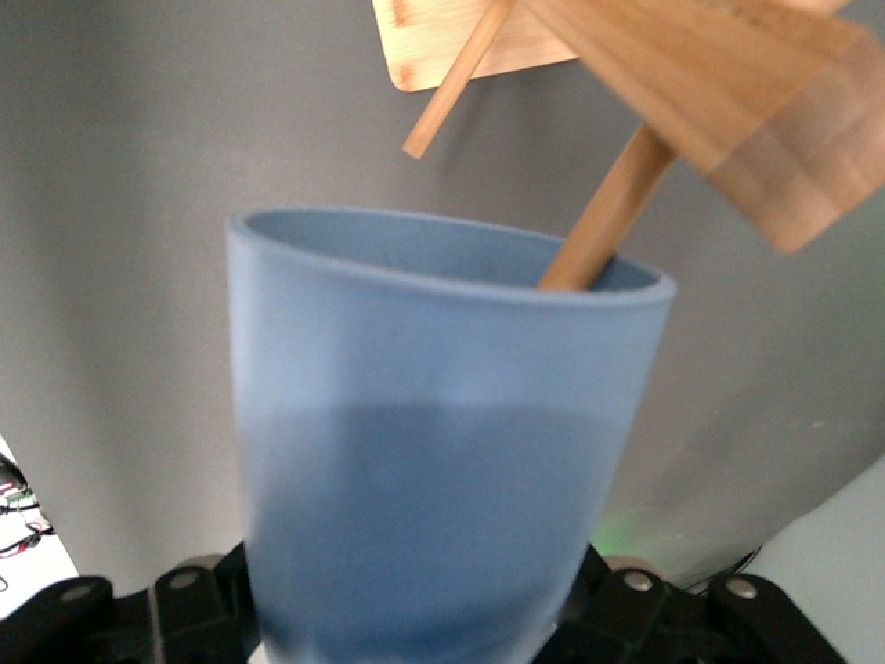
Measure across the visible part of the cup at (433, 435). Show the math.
Real size ≈ 6.9 cm
Edges: (238, 435), (627, 435)
Size in pixels = 627 - 238 = 389 px
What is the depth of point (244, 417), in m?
0.093
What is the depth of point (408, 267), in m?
0.156
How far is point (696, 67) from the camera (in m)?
0.080
